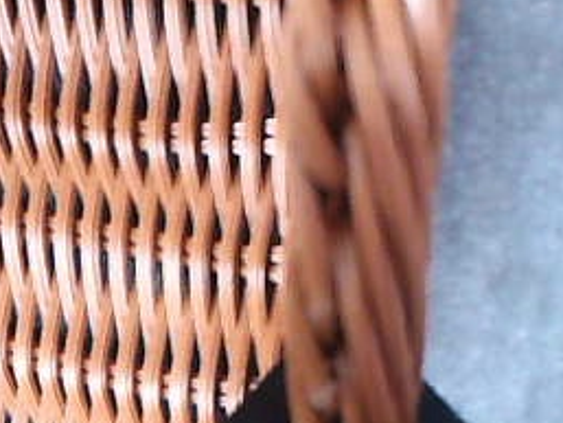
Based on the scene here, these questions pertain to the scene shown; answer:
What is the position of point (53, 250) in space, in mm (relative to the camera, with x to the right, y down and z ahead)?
(-39, 7, 176)

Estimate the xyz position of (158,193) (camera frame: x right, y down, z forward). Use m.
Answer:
(-0.020, -0.003, 0.162)

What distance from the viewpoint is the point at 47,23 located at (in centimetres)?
16.4

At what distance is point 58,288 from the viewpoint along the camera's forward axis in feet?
0.577

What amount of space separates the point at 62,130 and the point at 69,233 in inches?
0.70

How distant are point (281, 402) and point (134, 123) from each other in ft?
0.205

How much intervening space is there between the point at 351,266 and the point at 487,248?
6.6 centimetres

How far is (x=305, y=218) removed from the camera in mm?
91

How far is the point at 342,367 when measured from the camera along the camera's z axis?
0.093 metres

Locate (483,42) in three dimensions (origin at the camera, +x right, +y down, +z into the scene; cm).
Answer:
(3.0, -2.5, 14.3)

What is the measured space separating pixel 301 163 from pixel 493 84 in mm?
62

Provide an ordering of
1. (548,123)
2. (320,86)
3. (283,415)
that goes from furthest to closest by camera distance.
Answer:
(548,123) > (283,415) > (320,86)

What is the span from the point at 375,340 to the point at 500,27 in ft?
0.220

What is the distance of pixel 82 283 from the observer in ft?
0.569

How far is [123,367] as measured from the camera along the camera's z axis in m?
0.173

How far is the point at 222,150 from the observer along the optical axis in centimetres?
15.5

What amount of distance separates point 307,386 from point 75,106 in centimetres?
8.6

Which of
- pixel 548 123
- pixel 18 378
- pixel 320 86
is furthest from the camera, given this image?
pixel 18 378

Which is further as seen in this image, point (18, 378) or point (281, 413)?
point (18, 378)

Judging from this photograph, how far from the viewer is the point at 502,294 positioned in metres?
0.152

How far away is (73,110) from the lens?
0.540 ft

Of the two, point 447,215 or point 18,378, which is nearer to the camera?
point 447,215

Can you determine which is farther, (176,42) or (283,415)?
(176,42)
